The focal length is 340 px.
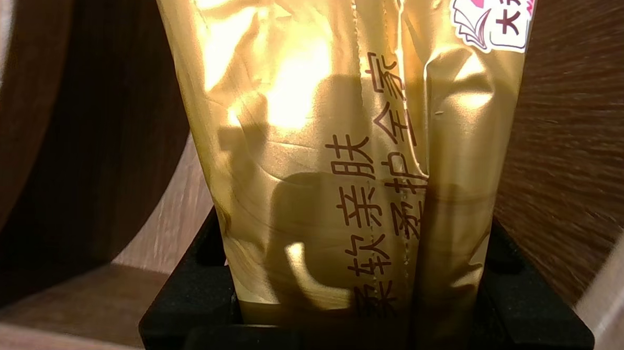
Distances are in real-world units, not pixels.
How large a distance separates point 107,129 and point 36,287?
0.087 metres

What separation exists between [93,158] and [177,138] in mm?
48

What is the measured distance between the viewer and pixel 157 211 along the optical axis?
0.201 meters

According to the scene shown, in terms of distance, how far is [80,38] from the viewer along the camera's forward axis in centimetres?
18.1

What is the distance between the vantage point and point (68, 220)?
0.201 m

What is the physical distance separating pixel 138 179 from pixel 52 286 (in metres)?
0.067

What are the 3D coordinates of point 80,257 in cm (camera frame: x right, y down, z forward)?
(-13.5, 4.8, 20.2)

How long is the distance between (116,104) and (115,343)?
12.1 cm

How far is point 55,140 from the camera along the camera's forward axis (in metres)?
0.191

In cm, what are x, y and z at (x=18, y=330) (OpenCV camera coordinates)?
(-12.5, 6.7, 14.8)

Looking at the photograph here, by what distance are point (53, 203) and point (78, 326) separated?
0.082 meters

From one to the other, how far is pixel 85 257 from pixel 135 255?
0.028 meters

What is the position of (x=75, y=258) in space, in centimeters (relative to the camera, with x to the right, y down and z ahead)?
(-13.8, 4.9, 20.1)

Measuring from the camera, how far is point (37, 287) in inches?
6.86

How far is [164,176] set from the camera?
19.9cm

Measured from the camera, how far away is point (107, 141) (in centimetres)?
19.3

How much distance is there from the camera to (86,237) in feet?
0.663

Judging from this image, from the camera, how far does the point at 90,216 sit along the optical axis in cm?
20.0
